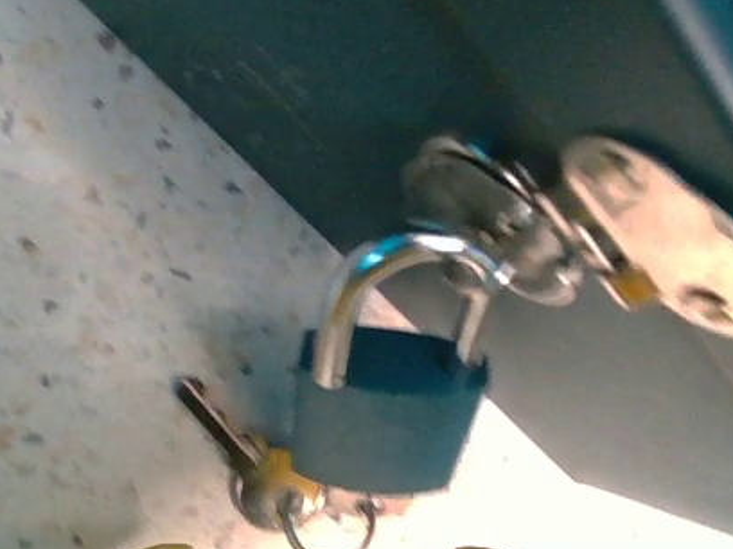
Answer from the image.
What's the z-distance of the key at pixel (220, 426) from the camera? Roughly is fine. 4 in
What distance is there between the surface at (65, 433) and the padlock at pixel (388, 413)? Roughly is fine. 2 in
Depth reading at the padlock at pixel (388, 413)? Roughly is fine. 3 in
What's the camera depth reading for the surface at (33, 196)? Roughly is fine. 4 in
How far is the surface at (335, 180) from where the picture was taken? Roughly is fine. 4 in
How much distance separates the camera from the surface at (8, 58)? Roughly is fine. 4 in
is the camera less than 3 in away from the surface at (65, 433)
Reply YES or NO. NO
